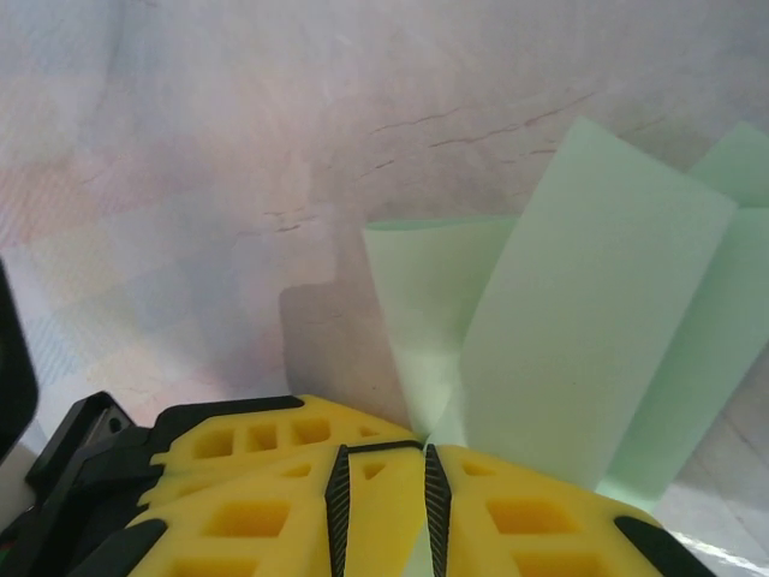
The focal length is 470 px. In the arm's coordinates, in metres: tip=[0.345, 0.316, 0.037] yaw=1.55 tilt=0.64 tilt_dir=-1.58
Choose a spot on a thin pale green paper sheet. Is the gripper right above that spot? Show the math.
Thin pale green paper sheet: pixel (722, 335)
Spot straight below the gripper: (445, 404)
Error right in the image ~ 0.045 m
Error up in the image ~ 0.035 m
Image right, in the arm's axes = (cos(yaw), sin(yaw)) = (cos(1.55), sin(1.55)) = (0.021, 1.000)
Image up, in the arm's axes = (-sin(yaw), cos(yaw)) = (-1.000, 0.021)
Move = error right * image right + error up * image up = 0.045 * (0.021, 1.000) + 0.035 * (-1.000, 0.021) = (-0.034, 0.046) m
Goal = tip + move = (0.345, 0.316) + (-0.034, 0.046) = (0.311, 0.362) m
Length of the move = sqrt((-0.034)**2 + 0.046**2) = 0.057 m
Lined up (within 0.02 m)? 0.057 >= 0.02, so no
